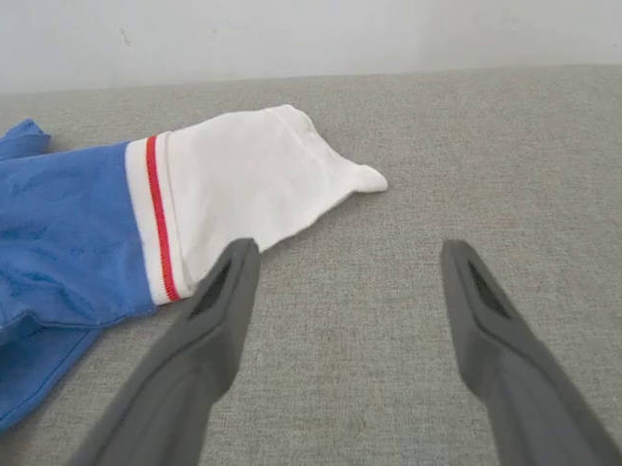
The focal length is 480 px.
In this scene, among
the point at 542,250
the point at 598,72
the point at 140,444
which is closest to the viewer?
the point at 140,444

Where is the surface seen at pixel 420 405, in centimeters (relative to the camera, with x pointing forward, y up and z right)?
(18.5, -6.8, 4.3)

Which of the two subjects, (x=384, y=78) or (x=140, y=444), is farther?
(x=384, y=78)

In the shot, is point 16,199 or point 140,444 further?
point 16,199

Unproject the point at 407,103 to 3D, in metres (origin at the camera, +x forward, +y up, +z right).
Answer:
(0.356, 0.098, 0.073)

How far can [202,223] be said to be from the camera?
0.777 ft

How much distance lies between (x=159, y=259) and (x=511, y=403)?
0.187m

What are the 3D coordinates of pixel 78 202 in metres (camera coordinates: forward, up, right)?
(0.237, 0.015, -0.109)

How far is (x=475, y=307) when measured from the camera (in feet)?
0.283

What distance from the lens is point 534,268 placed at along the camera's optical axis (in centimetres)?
22.6

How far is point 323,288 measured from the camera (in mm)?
227

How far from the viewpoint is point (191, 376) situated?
77 mm

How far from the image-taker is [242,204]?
25.0cm

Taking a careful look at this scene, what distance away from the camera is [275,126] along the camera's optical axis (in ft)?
0.914

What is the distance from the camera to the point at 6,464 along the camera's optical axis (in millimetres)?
189

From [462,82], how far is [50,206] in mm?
310

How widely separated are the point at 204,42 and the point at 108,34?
0.363 ft

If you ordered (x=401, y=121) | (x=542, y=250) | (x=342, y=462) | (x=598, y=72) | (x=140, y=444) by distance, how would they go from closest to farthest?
(x=140, y=444) < (x=342, y=462) < (x=542, y=250) < (x=401, y=121) < (x=598, y=72)

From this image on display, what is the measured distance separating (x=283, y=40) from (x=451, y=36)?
187 mm

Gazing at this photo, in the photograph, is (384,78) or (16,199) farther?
(384,78)

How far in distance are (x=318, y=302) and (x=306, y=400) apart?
46 mm

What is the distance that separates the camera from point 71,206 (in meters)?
0.236

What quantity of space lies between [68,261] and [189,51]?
1.334 feet
